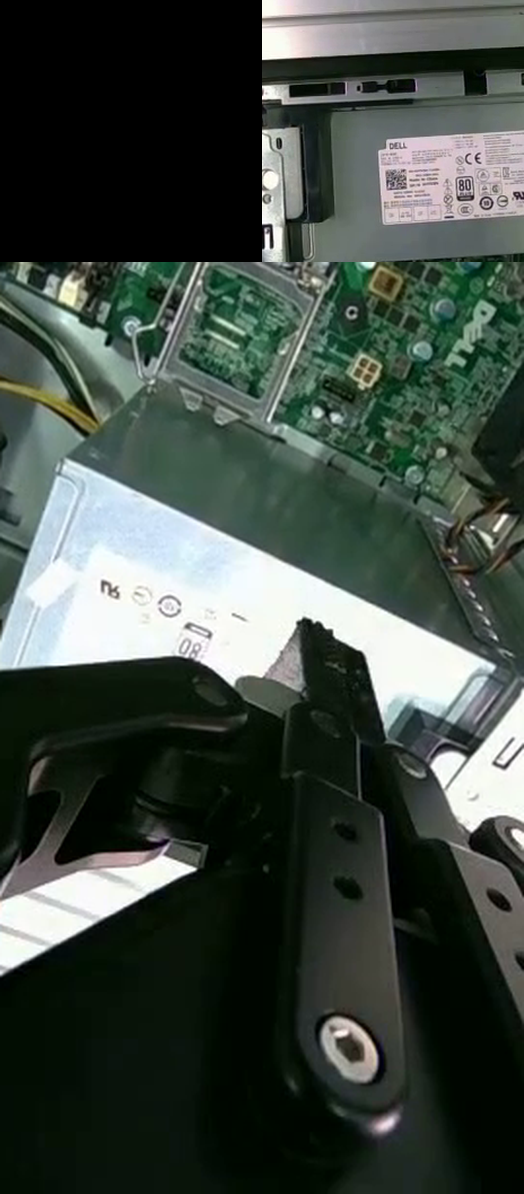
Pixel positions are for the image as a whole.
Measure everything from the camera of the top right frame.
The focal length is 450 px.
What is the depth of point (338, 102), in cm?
21.5
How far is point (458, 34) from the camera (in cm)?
38.8
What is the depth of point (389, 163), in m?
0.224
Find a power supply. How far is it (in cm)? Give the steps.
Location: (437, 181)
Endpoints: (426, 103), (435, 257)
Apparent size = √((435 - 426)² + (257 - 103)²) = 154 px
Actual size ≈ 7.7 cm
Distance from the camera = focal length · actual size / apparent size = 450 · 7.7 / 154 = 22.5 cm
